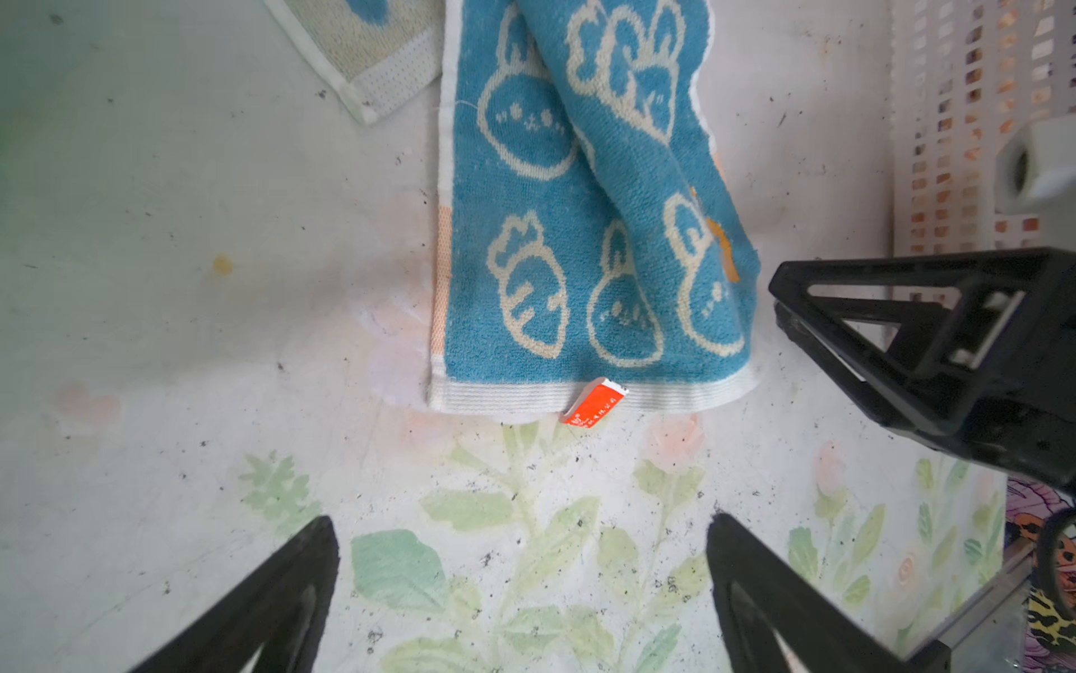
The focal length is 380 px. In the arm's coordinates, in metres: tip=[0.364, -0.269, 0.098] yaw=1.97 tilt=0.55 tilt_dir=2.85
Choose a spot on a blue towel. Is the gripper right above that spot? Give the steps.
Blue towel: at (599, 260)
Spot straight below the gripper: (453, 434)
Offset right in the picture ~ 0.073 m
Offset up in the picture ~ 0.076 m
Picture right, in the arm's axes = (cos(yaw), sin(yaw)) = (cos(1.97), sin(1.97)) = (-0.389, 0.921)
Picture up, in the arm's axes = (-sin(yaw), cos(yaw)) = (-0.921, -0.389)
Move = offset right * picture right + offset up * picture up = 0.073 * (-0.389, 0.921) + 0.076 * (-0.921, -0.389) = (-0.098, 0.038) m
Target = tip + move = (0.364, -0.269) + (-0.098, 0.038) = (0.266, -0.231) m
Distance to move = sqrt((-0.098)**2 + 0.038**2) = 0.105 m
Lined up (within 0.02 m)? 0.105 >= 0.02, so no
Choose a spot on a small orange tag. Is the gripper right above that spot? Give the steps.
Small orange tag: at (603, 393)
Spot straight below the gripper: (453, 434)
Offset right in the picture ~ 0.067 m
Offset up in the picture ~ 0.016 m
Picture right, in the arm's axes = (cos(yaw), sin(yaw)) = (cos(1.97), sin(1.97)) = (-0.389, 0.921)
Picture up, in the arm's axes = (-sin(yaw), cos(yaw)) = (-0.921, -0.389)
Move = offset right * picture right + offset up * picture up = 0.067 * (-0.389, 0.921) + 0.016 * (-0.921, -0.389) = (-0.041, 0.055) m
Target = tip + move = (0.364, -0.269) + (-0.041, 0.055) = (0.323, -0.214) m
Distance to move = sqrt((-0.041)**2 + 0.055**2) = 0.069 m
Lined up (within 0.02 m)? 0.069 >= 0.02, so no
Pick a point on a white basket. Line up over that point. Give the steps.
White basket: at (950, 101)
Spot straight below the gripper: (453, 434)
Offset right in the picture ~ 0.305 m
Offset up in the picture ~ 0.173 m
Picture right, in the arm's axes = (cos(yaw), sin(yaw)) = (cos(1.97), sin(1.97)) = (-0.389, 0.921)
Picture up, in the arm's axes = (-sin(yaw), cos(yaw)) = (-0.921, -0.389)
Move = offset right * picture right + offset up * picture up = 0.305 * (-0.389, 0.921) + 0.173 * (-0.921, -0.389) = (-0.278, 0.214) m
Target = tip + move = (0.364, -0.269) + (-0.278, 0.214) = (0.086, -0.055) m
Distance to move = sqrt((-0.278)**2 + 0.214**2) = 0.351 m
Lined up before moving (within 0.02 m)? 0.351 >= 0.02, so no
